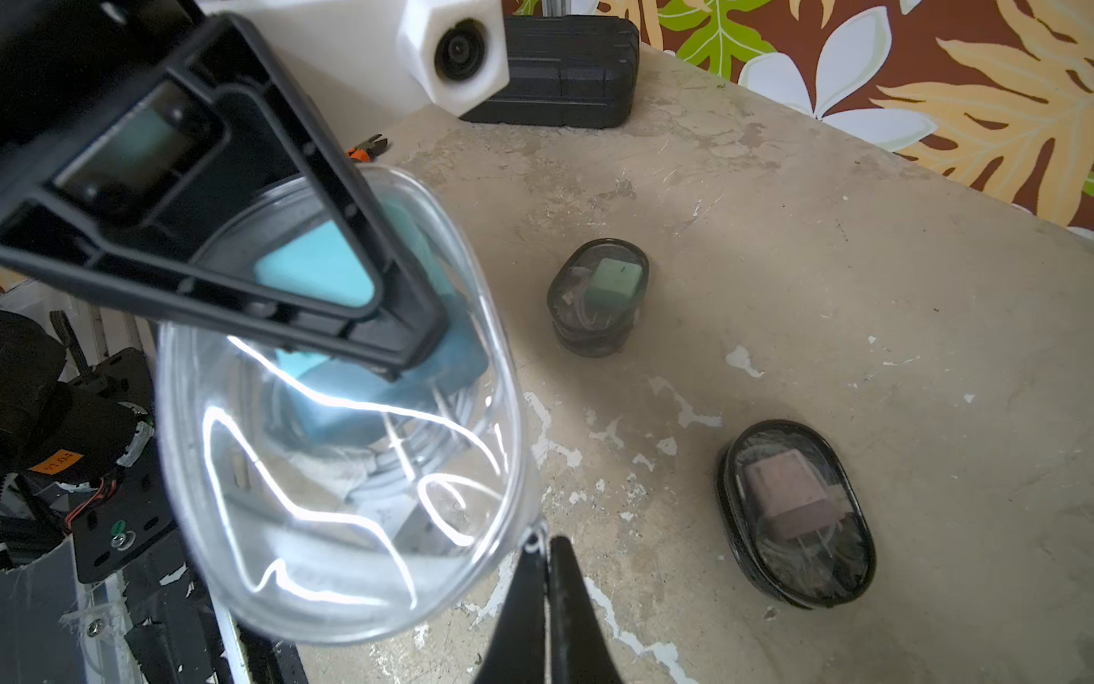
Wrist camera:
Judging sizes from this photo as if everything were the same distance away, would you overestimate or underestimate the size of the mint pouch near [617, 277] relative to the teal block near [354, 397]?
underestimate
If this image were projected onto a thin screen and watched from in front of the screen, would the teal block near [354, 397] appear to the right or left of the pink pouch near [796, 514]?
left
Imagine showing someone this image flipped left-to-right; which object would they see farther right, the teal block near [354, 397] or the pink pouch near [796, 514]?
the teal block
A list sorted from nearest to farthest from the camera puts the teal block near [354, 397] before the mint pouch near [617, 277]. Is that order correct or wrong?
correct
